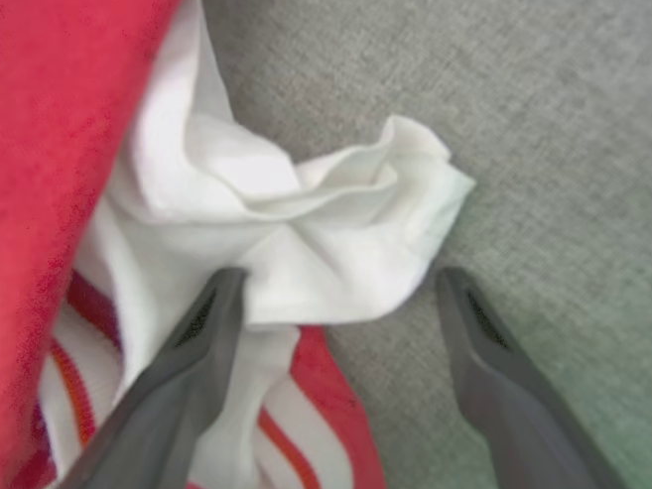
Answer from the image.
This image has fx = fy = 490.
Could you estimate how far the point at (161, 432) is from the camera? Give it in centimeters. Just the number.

7.0

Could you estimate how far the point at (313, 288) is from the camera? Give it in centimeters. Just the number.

9.4

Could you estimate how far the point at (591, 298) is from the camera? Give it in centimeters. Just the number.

8.4

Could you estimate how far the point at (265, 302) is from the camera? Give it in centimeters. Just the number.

9.6

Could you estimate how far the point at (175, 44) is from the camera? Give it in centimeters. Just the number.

9.0

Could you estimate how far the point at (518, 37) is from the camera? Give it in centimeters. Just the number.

8.6

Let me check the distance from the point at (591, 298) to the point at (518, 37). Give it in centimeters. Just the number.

4.8

